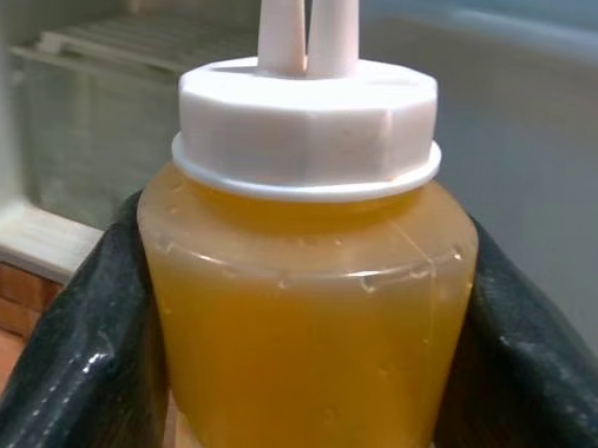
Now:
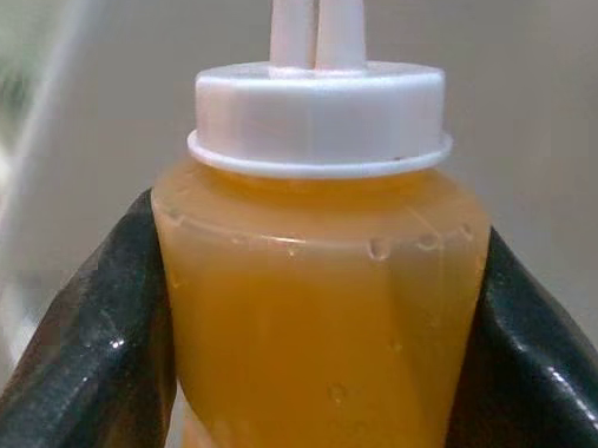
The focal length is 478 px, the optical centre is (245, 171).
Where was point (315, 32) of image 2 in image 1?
moved
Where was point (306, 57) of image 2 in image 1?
moved
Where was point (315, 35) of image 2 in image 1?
moved
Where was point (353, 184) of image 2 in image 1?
moved
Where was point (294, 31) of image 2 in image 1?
moved
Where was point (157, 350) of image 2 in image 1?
on the gripper
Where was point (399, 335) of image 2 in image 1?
moved
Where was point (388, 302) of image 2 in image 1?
moved
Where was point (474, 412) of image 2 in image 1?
on the gripper
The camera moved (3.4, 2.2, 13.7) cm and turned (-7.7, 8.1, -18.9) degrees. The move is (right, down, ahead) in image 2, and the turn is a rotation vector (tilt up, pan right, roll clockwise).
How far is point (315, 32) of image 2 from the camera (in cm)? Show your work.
Match in image 1: it moved, so can't triangulate
Depth ≈ 6.4 cm
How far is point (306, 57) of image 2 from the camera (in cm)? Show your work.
Match in image 1: it moved, so can't triangulate
Depth ≈ 6.4 cm
